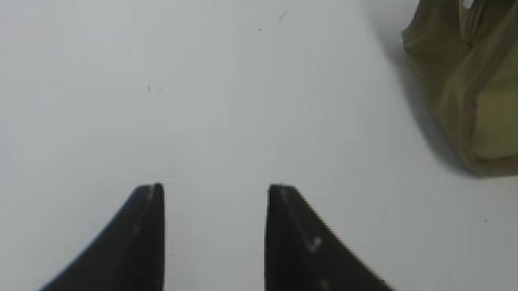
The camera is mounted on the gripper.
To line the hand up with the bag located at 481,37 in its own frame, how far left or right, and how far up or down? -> 19.6 cm right, then 4.1 cm down
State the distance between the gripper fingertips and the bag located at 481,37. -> 34.4 cm
